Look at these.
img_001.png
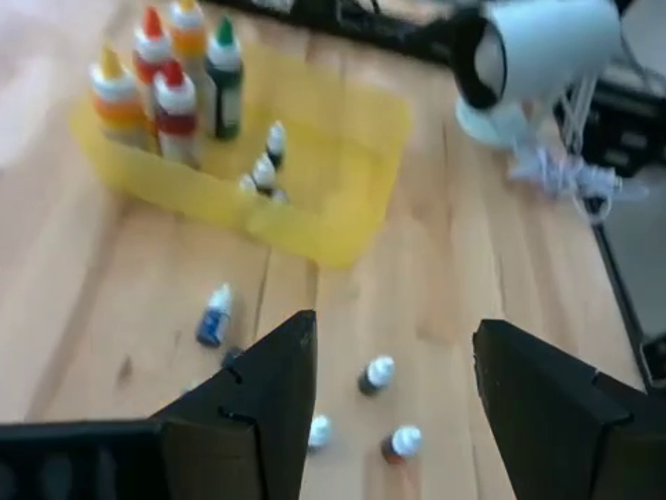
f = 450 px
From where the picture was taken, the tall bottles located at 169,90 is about 0.339 m away.
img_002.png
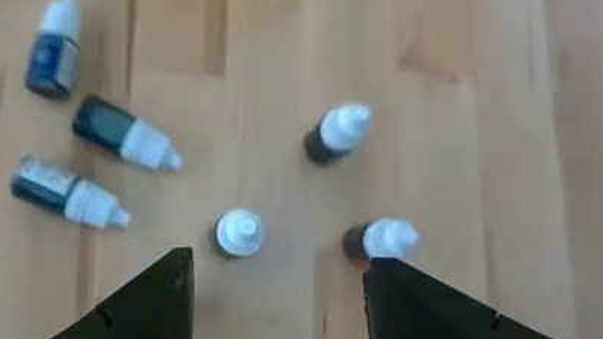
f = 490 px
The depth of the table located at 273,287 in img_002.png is 0.216 m.
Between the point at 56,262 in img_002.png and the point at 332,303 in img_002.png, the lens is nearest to the point at 56,262 in img_002.png.
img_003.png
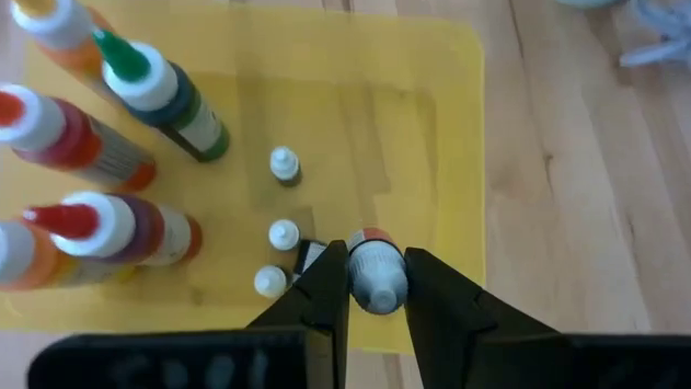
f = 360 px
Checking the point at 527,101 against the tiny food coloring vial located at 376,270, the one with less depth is the tiny food coloring vial located at 376,270.
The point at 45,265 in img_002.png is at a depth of 0.191 m.
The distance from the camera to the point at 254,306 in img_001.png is 0.364 m.
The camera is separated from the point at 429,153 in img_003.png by 0.260 m.
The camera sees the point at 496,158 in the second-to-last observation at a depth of 0.262 m.
